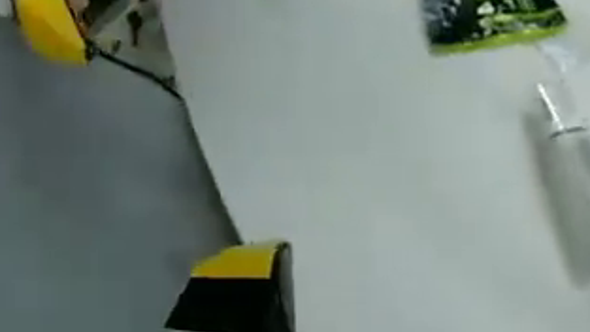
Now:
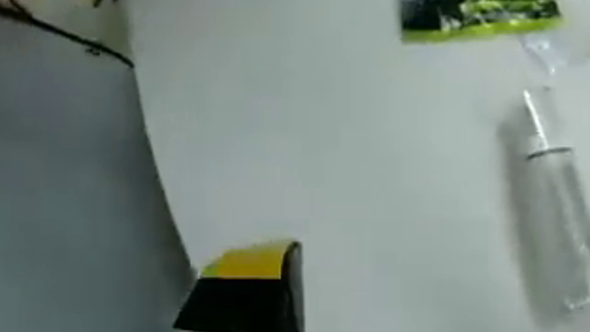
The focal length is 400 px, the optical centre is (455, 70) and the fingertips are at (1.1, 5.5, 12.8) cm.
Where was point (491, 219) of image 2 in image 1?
[522, 195]
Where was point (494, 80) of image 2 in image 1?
[514, 80]
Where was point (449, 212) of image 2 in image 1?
[485, 191]
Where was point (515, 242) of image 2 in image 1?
[545, 212]
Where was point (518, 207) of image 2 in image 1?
[545, 183]
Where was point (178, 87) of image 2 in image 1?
[224, 111]
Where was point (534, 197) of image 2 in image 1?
[558, 169]
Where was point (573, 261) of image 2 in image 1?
out of view
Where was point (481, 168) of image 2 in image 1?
[509, 154]
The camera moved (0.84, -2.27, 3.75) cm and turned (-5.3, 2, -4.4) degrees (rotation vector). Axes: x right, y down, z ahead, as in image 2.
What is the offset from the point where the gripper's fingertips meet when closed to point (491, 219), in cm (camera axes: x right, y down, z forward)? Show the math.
Match in image 1: (522, 195)
Lens distortion: small
Without the rotation = (522, 195) rotated by (5.3, -2, 4.4) degrees = (498, 159)
Shift in y = 159 - 219 = -60 px
Pixels from centre = 159 - 70 = 89 px
Depth = (focal length * move down - pixels from centre * move ahead) / shift = (400 * (-2.27) - 89 * 3.75) / (-60) = (-908 - 333.75) / (-60) = -1241.75 / (-60) = 20.7 cm
Right of the camera ≈ 2.0 cm
Down from the camera ≈ 8.2 cm
From the fingertips = (right, down, depth) - fingertips = (2.0, 8.2, 20.7) - (1.1, 5.5, 12.8) = (0.9, 2.7, 7.9) cm
Between the fingers? no
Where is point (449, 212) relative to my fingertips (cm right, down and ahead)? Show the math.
Match in image 1: (485, 191)
Lens distortion: small
Without the rotation = (485, 191) rotated by (5.3, -2, 4.4) degrees = (463, 153)
Shift in y = 153 - 212 = -59 px
Pixels from centre = 153 - 70 = 83 px
Depth = (focal length * move down - pixels from centre * move ahead) / shift = (400 * (-2.27) - 83 * 3.75) / (-59) = (-908 - 311.25) / (-59) = -1219.25 / (-59) = 20.7 cm
Right of the camera ≈ -0.3 cm
Down from the camera ≈ 7.7 cm
From the fingertips = (right, down, depth) - fingertips = (-0.3, 7.7, 20.7) - (1.1, 5.5, 12.8) = (-1.4, 2.2, 7.9) cm
Between the fingers? no
